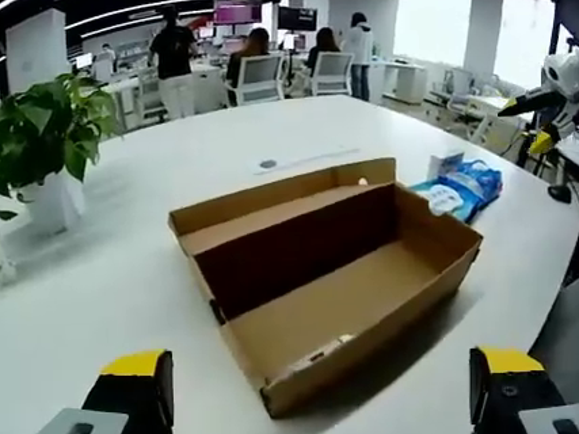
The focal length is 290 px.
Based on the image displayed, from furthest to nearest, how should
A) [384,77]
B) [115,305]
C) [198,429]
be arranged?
[384,77] > [115,305] > [198,429]

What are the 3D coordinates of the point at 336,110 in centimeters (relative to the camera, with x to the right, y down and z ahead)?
(17.6, -41.3, 104.6)

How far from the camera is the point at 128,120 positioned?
2.878 m

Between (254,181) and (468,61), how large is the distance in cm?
518.7

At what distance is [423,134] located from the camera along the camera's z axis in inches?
33.09

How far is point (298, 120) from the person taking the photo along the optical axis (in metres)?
0.929

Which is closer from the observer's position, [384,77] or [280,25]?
[280,25]

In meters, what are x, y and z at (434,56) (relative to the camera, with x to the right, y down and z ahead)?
(2.600, -3.054, 4.237)

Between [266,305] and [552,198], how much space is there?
77.7 cm

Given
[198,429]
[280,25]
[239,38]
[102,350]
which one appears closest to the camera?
[198,429]

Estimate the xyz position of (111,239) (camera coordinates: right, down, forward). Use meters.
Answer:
(-0.314, 0.036, 0.433)

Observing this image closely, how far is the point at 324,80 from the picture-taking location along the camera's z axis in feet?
9.770

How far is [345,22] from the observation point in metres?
5.588

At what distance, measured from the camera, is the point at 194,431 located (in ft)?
0.660

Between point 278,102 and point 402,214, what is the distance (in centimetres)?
93.7

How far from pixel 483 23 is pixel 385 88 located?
7.476 ft

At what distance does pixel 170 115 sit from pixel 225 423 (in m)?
3.001

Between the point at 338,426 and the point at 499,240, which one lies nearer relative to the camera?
the point at 338,426

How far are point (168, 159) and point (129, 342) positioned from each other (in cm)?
52.5

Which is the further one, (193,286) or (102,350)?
(193,286)

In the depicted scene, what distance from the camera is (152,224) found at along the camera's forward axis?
46.5cm

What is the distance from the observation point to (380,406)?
21.9 centimetres

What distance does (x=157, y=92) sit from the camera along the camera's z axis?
2.614m
